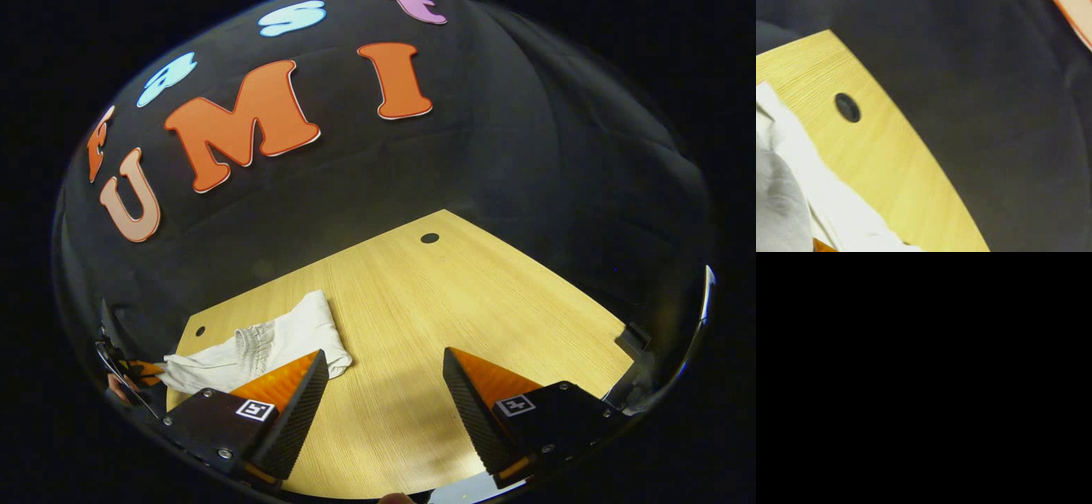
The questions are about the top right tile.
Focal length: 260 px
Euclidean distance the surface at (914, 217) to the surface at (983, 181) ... 214mm
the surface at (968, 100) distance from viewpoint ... 488mm
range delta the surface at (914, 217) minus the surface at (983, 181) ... -148mm
